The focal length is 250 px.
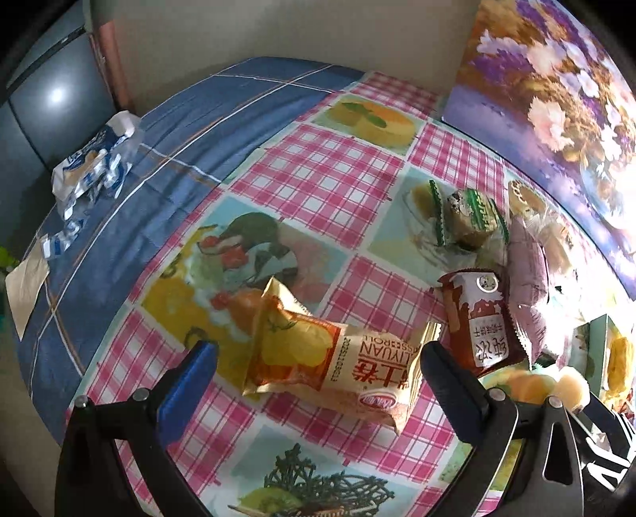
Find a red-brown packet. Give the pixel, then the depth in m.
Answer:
(483,318), 0.128 m

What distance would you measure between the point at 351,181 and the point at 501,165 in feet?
0.780

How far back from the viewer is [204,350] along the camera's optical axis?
9.3cm

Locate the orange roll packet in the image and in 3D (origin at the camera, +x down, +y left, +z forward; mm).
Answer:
(334, 358), at (38, -8, 104)

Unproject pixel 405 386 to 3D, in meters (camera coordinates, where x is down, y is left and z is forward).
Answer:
(0.054, -0.042, 0.101)

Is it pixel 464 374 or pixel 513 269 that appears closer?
pixel 464 374

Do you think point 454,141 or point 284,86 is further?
point 284,86

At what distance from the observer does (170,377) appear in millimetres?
74

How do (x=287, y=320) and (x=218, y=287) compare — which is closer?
(x=287, y=320)

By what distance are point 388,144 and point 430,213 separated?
97 millimetres

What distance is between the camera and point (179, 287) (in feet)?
0.516

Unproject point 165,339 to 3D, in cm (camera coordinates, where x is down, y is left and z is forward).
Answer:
(4.5, 10.4, 14.1)

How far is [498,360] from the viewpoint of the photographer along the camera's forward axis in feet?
0.384

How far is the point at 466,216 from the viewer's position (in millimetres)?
168

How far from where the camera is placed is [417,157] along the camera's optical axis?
22.5cm

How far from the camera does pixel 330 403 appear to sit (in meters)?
0.110

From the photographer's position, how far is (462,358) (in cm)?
12.8

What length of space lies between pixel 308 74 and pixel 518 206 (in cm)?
38.3

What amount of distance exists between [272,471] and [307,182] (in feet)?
0.717
